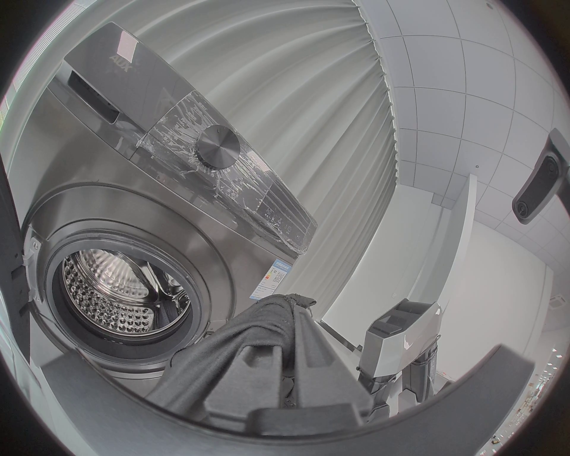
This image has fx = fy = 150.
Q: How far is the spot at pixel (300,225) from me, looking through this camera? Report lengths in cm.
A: 34.2
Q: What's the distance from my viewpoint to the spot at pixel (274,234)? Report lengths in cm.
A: 29.2
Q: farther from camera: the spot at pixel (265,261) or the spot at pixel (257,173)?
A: spot at pixel (265,261)
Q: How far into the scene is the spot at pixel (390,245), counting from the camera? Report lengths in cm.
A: 221.7
